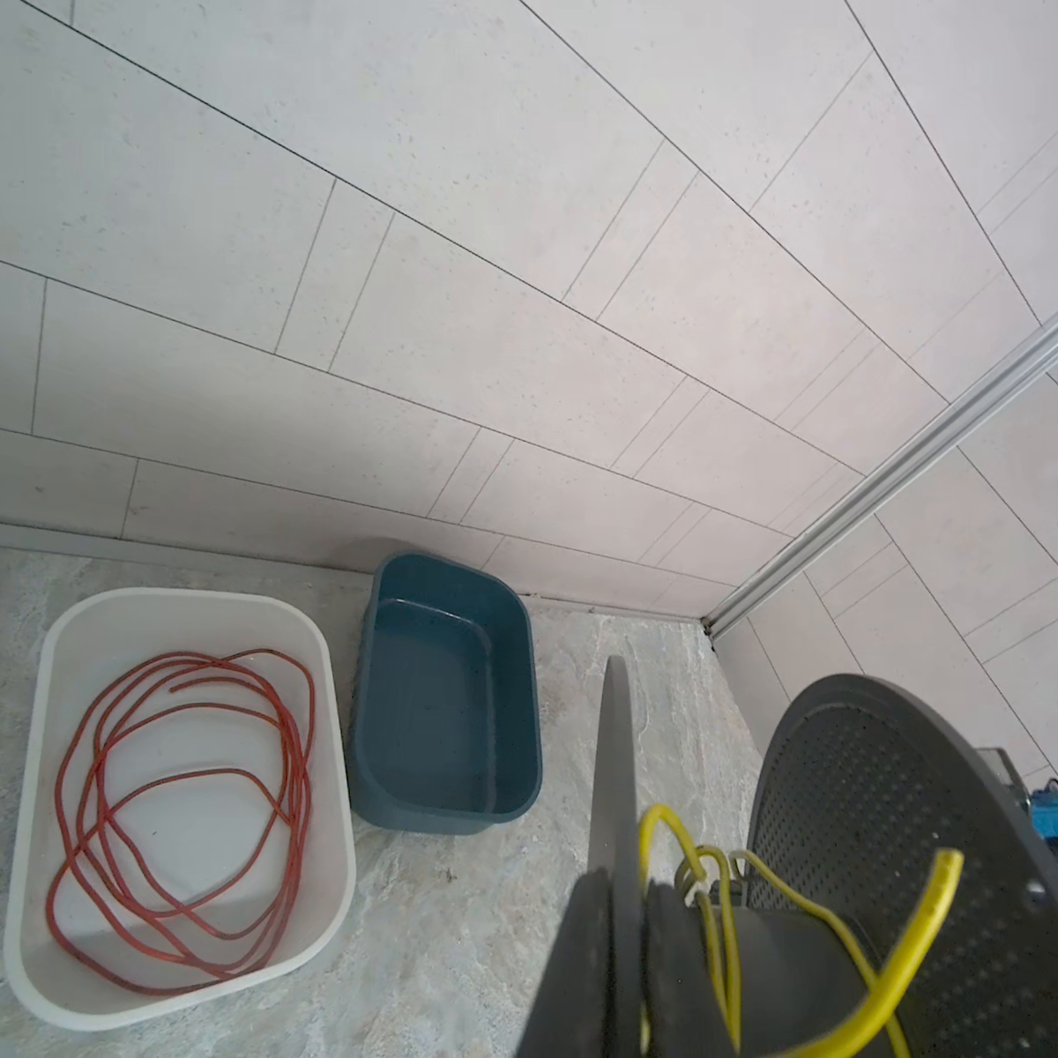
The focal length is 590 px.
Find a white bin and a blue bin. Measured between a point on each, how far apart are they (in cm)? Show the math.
White bin: at (196, 824), depth ≈ 40.0 cm
Blue bin: at (443, 740), depth ≈ 55.2 cm
Gap in the image plane ≈ 12.4 cm
Depth gap = 55.2 - 40.0 = 15.2 cm
Distance = √(gap in the image plane² + depth gap²) = √(12.4² + 15.2²) = 19.6 cm
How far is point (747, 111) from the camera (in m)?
0.413
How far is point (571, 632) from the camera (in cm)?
76.0
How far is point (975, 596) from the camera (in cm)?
75.2
